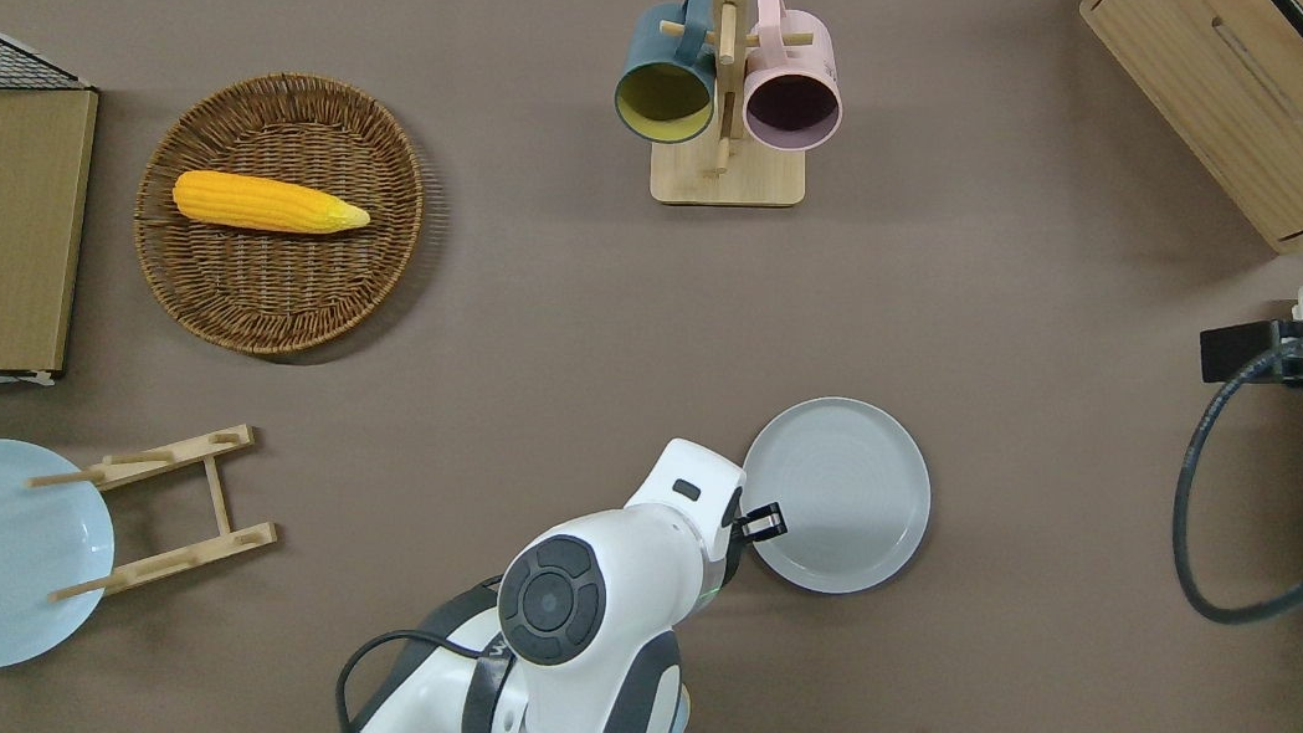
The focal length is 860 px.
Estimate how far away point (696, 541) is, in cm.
60.5
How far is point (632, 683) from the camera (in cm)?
51.8
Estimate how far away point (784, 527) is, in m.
0.730
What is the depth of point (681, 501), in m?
0.628
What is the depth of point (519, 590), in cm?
49.9
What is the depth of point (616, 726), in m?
0.511
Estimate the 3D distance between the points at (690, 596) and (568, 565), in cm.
12.4
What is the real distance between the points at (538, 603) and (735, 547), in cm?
21.8
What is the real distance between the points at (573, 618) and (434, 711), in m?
0.134
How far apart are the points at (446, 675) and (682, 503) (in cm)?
18.5
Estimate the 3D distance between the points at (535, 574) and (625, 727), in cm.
10.8
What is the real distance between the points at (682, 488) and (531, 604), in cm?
15.9
